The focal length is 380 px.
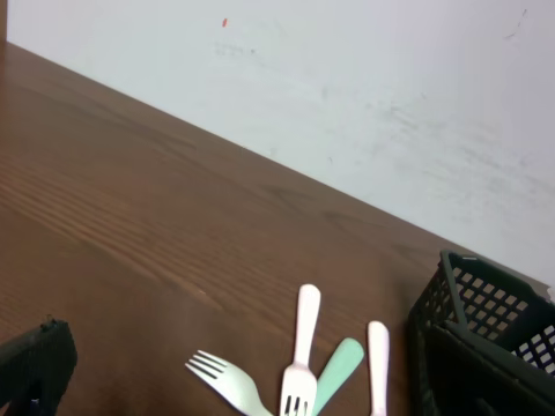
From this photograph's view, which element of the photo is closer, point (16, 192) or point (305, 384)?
point (305, 384)

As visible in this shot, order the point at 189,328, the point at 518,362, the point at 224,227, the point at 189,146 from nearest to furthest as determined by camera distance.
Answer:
the point at 518,362 → the point at 189,328 → the point at 224,227 → the point at 189,146

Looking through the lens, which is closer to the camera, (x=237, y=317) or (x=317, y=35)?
(x=237, y=317)

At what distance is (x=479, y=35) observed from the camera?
0.486m

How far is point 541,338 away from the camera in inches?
13.90

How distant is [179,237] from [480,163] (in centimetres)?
44.3

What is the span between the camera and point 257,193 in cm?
52.5

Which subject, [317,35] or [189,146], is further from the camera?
[189,146]

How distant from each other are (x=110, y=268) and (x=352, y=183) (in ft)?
1.358

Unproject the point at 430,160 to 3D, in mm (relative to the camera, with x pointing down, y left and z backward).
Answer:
(-71, -225, -575)

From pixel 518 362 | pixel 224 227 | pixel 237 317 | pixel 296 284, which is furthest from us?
pixel 224 227

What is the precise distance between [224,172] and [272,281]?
205 millimetres

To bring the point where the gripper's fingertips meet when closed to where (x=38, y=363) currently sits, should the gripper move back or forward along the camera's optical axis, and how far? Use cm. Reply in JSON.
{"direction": "back", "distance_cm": 1.7}

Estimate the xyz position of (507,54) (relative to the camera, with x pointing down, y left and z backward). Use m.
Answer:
(-0.192, -0.285, -0.491)

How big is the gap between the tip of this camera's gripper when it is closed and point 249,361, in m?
0.223

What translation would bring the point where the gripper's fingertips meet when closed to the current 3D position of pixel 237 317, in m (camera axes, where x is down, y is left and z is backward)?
(0.063, 0.027, -0.236)

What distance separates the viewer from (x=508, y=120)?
0.529 metres

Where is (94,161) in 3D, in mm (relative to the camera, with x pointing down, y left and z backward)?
(-56, 219, -429)

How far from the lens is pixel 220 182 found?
0.507m

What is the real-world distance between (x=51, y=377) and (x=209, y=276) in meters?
0.275

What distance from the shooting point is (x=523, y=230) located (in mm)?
604

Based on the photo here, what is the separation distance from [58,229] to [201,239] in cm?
13.8

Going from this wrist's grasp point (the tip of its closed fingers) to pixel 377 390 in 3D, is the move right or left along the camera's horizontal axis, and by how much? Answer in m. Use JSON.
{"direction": "right", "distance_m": 0.095}

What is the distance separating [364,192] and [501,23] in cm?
27.9

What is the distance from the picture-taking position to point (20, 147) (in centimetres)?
39.3

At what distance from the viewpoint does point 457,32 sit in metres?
0.489

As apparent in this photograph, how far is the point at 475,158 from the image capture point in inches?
22.14
